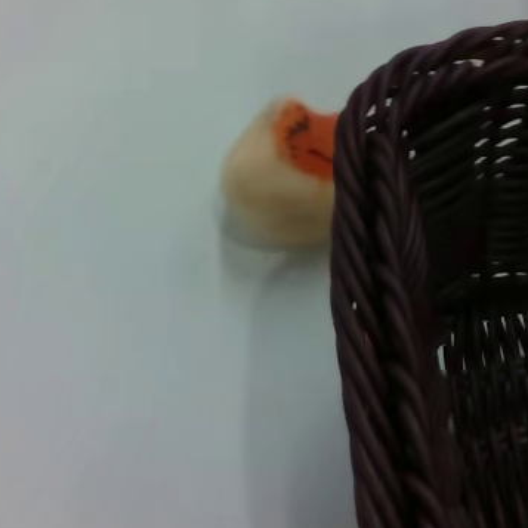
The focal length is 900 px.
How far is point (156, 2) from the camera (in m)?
0.49
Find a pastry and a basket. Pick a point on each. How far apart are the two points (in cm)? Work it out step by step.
Pastry: at (272, 182), depth ≈ 36.4 cm
Basket: at (502, 293), depth ≈ 34.1 cm
Difference in the image plane ≈ 9.4 cm
Depth difference = 36.4 - 34.1 = 2.3 cm
Straight-line distance = √(difference in the image plane² + depth difference²) = √(9.4² + 2.3²) = 9.7 cm
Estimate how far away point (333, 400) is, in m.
0.36
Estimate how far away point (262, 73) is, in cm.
44.8
